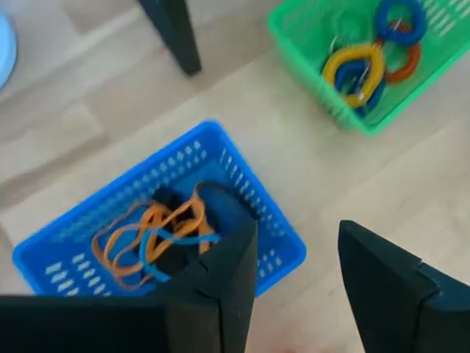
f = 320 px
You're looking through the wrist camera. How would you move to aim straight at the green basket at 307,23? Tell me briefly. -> You'd go 22 millimeters right and 88 millimeters up.
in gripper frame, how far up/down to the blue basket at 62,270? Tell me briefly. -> Go 77 millimeters down.
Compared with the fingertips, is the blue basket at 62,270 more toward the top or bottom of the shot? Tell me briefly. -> The blue basket at 62,270 is closer to the bottom edge than the fingertips.
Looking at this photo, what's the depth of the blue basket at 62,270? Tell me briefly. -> About 216 millimeters.
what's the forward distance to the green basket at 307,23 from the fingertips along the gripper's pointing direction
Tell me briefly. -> Roughly 194 millimeters ahead of the tips.
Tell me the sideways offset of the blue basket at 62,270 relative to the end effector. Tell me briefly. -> Around 152 millimeters left.
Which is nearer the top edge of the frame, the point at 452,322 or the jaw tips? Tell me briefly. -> The jaw tips are closer to the top edge than the point at 452,322.
